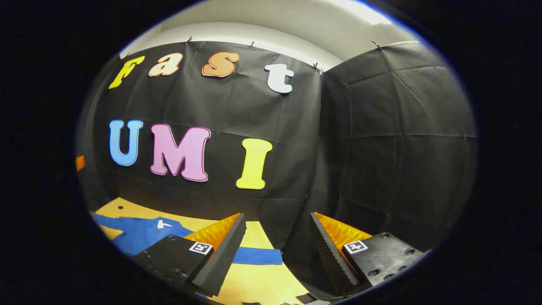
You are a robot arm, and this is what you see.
Query: Find a black cloth wall. Give the pixel, then the depth in centimeters.
Result: column 372, row 161, 49.5 centimeters
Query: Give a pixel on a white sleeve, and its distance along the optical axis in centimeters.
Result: There isn't a white sleeve in this view.
Query: Can you tell how much farther the camera is from pixel column 354, row 139 than from pixel column 380, row 130?
Result: 14.8 centimeters
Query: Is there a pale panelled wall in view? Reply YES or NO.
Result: NO
